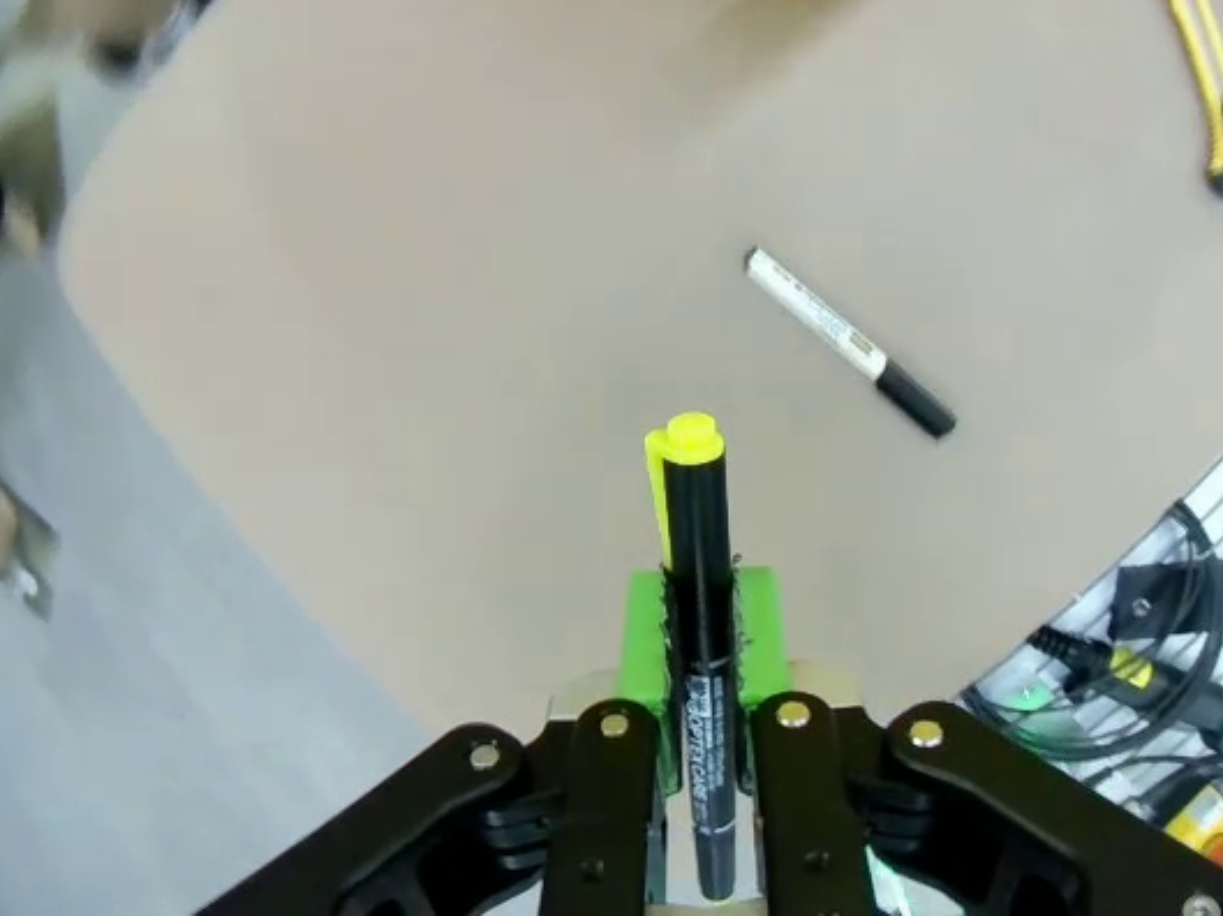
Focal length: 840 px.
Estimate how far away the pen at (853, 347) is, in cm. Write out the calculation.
True size ~ 13.8 cm
Edges: (749, 255), (949, 431)
Size in pixels = sqrt((949 - 749)**2 + (431 - 255)**2) = 266 px
Depth = focal length * true size / size in pixels = 840 * 13.8 / 266 = 43.6 cm
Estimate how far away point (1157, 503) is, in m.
0.424
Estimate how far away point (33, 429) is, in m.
1.458
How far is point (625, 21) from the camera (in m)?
0.405
